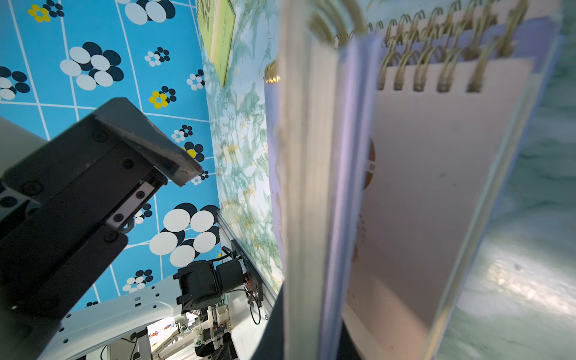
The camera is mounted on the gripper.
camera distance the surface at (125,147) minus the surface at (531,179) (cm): 5.5
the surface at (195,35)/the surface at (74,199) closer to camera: surface at (74,199)
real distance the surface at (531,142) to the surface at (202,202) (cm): 76.6
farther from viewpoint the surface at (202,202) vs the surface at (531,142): surface at (202,202)
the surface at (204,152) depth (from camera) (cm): 67.1
